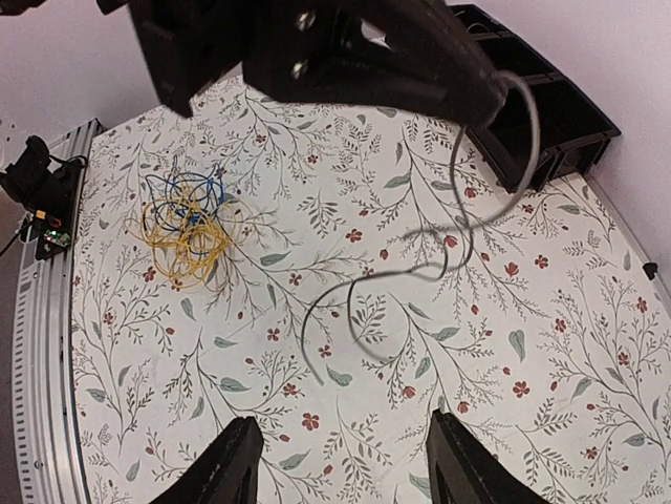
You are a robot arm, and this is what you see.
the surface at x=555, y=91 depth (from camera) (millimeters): 398
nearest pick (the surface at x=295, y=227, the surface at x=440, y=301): surface at x=440, y=301
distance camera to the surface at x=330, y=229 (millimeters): 397
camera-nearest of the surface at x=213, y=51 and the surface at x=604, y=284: surface at x=213, y=51
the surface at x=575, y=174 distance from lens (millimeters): 403
